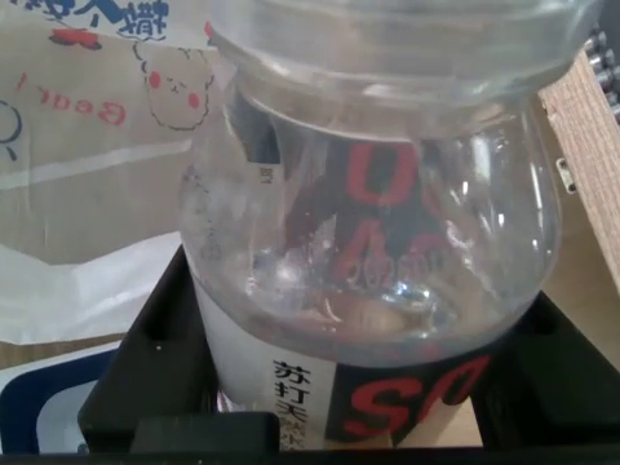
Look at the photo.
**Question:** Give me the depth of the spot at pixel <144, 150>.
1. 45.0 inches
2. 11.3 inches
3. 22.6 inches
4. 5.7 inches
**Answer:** 2.

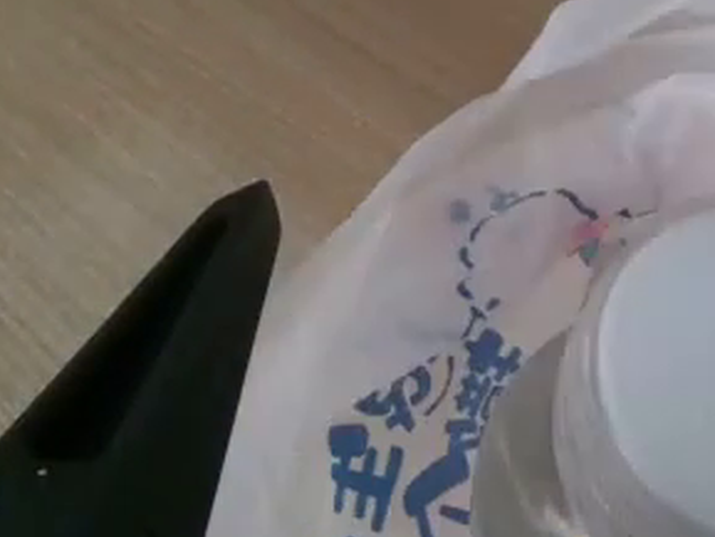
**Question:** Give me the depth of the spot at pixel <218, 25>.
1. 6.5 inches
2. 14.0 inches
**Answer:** 2.

